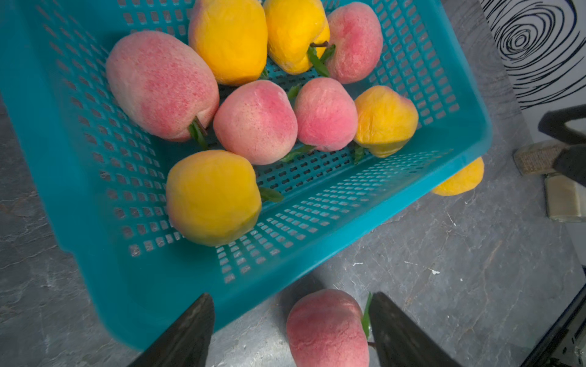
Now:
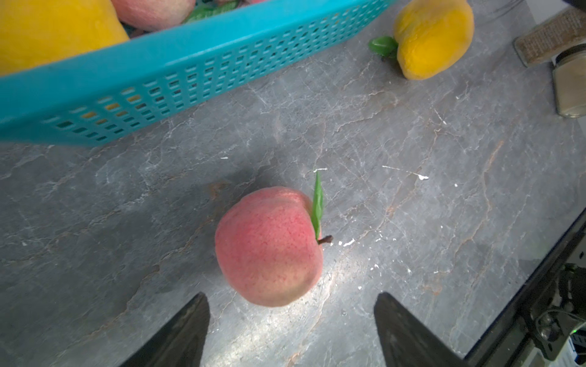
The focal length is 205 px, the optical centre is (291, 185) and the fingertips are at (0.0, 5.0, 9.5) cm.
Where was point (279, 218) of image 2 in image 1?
[347, 332]
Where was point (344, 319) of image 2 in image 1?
out of view
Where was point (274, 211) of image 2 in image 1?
[342, 324]
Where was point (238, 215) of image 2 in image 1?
[312, 320]
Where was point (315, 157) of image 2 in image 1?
[354, 253]
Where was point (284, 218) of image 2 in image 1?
[350, 332]
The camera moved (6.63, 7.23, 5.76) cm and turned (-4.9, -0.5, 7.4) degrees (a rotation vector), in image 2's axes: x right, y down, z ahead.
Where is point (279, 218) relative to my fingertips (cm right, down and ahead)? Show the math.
Same point in image 1: (347, 332)
Lens distortion: small
Corrected for the turn = (347, 332) rotated by (4.9, 0.5, -7.4) degrees = (362, 299)
Parallax in x = 362 - 279 = 83 px
Pixels from centre = 362 - 291 = 71 px
Depth = (focal length * move right - pixels from centre * move ahead) / parallax = (205 * 6.63 - 71 * 5.76) / 83 = (1359.15 - 408.96) / 83 = 950.19 / 83 = 11.4 cm
Right of the camera ≈ -0.6 cm
Down from the camera ≈ 1.7 cm
From the fingertips = (right, down, depth) - fingertips = (-0.6, 1.7, 11.4) - (0.0, 5.0, 9.5) = (-0.6, -3.3, 1.9) cm
Would the fingertips close on that exact spot? no
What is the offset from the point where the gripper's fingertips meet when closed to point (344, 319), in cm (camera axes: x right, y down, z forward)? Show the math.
Same point in image 1: out of view, so can't triangulate
Estimated depth ≈ 19.2 cm
Right of the camera ≈ 5.0 cm
Down from the camera ≈ 11.8 cm
From the fingertips = (right, down, depth) - fingertips = (5.0, 11.8, 19.2) - (0.0, 5.0, 9.5) = (5.0, 6.8, 9.7) cm
Would the fingertips close on that exact spot? no
